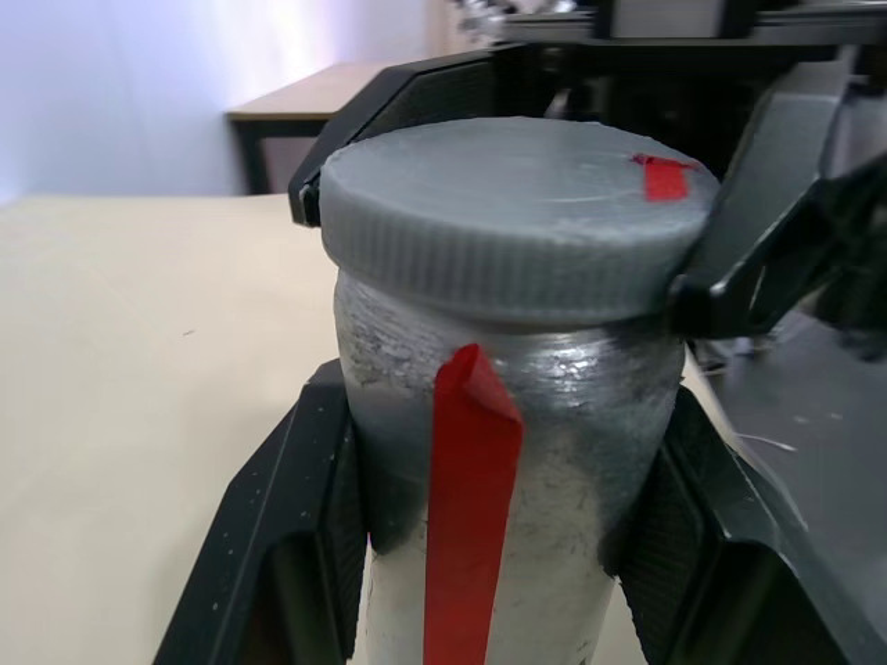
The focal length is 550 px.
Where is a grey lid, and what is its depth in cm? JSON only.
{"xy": [574, 255], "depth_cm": 5.2}
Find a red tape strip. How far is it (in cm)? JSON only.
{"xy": [458, 595], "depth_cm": 6.9}
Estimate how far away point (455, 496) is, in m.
0.061
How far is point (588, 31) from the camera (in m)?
0.111
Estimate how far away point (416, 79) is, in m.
0.092
